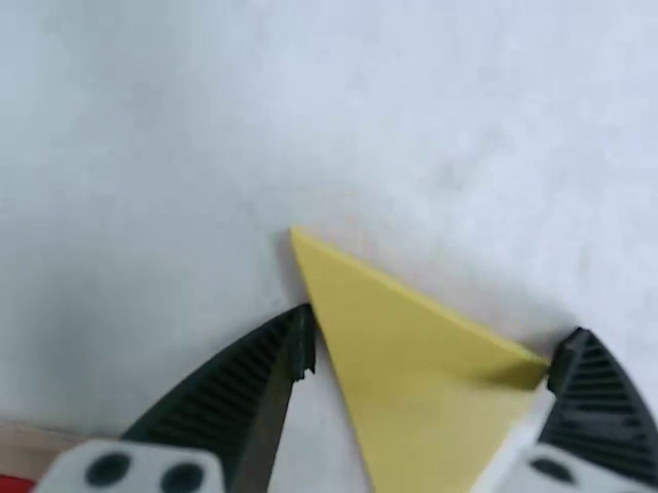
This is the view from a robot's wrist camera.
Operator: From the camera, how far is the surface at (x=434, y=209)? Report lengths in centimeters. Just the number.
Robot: 12.0
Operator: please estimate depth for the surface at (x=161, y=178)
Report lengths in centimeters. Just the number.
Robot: 12.3
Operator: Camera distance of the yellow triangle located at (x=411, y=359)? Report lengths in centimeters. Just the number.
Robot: 12.3
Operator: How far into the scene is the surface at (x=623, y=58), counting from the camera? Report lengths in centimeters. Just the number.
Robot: 11.2
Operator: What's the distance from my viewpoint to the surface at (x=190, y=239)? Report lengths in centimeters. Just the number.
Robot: 12.6
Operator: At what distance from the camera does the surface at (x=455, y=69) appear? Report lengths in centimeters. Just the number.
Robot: 11.4
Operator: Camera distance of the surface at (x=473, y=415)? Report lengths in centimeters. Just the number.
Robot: 12.5
